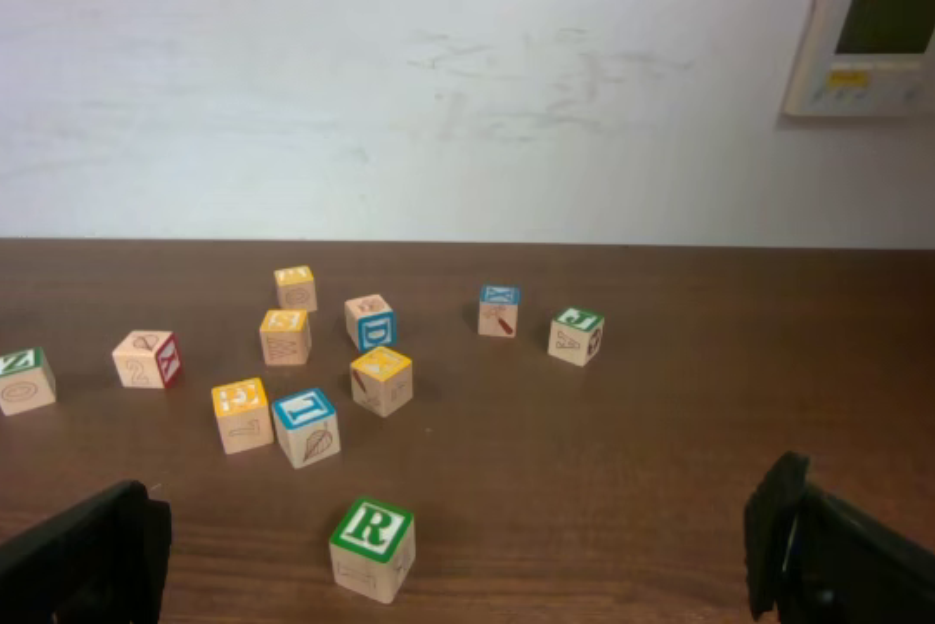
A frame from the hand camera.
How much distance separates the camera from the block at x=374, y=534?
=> 25.7 cm.
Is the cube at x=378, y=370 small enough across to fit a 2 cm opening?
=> No.
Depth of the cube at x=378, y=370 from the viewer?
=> 36.6 cm.
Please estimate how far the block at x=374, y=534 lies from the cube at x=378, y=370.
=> 12.7 cm.
